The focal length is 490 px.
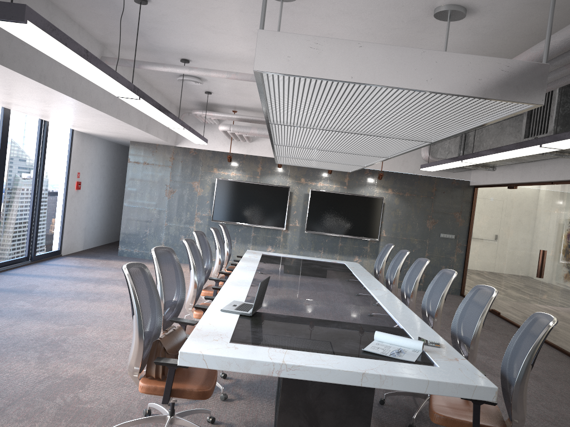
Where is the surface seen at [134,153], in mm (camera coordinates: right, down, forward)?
(-3290, -1307, 10786)

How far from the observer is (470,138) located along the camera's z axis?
851 centimetres

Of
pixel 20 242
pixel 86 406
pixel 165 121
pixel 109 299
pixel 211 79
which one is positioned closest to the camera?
pixel 86 406

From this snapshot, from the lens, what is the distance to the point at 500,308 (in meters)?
8.99

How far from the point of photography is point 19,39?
4336mm

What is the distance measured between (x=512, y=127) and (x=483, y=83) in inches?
205

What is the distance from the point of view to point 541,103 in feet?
7.58

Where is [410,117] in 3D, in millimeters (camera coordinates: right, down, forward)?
(786, -605, 3093)

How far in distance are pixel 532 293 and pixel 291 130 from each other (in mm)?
5657

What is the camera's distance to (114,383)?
13.6 ft

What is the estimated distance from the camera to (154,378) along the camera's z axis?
3192mm

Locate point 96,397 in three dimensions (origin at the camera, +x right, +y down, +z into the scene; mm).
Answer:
(-1473, 1434, 3848)

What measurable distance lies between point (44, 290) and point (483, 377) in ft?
20.0

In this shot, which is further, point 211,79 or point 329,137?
point 211,79

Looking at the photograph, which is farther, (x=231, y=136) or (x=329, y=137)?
(x=231, y=136)

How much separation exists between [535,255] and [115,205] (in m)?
9.83

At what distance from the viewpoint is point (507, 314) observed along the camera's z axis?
8671 mm

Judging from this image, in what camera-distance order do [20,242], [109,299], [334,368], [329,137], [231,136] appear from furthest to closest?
[231,136] > [20,242] > [109,299] > [329,137] > [334,368]

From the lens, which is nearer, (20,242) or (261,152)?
(20,242)

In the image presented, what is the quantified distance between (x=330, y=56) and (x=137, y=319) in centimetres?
194

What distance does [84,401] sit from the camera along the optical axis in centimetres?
375

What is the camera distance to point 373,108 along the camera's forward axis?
2968mm

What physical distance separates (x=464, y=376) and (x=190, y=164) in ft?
28.3
